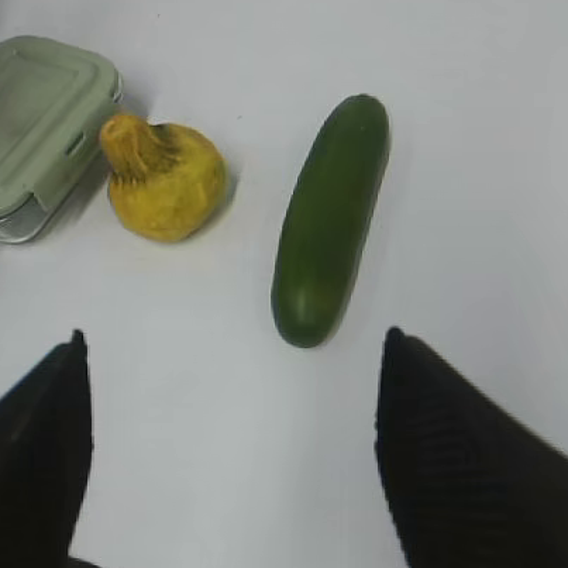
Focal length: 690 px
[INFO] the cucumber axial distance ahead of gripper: 25.9 centimeters
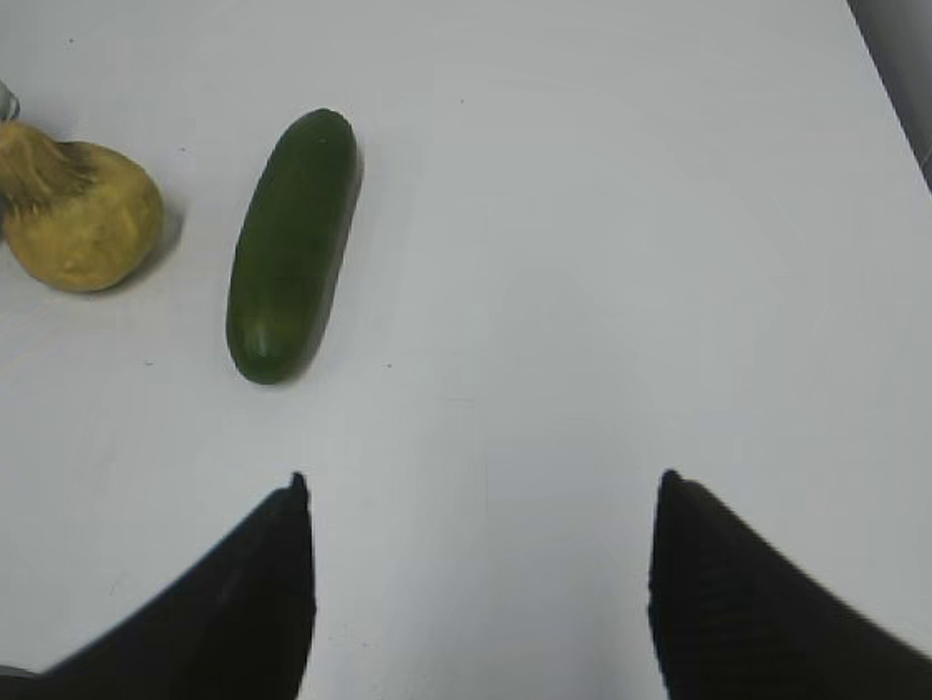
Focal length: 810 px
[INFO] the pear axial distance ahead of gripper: 28.3 centimeters
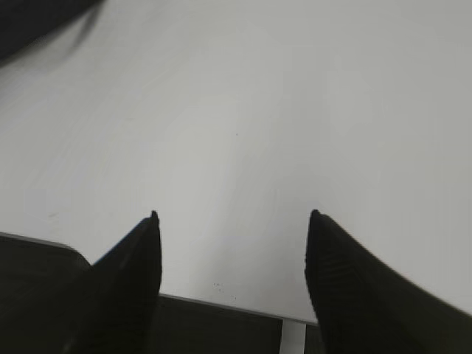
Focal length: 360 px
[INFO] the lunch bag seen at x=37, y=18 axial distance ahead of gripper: 35.3 centimeters
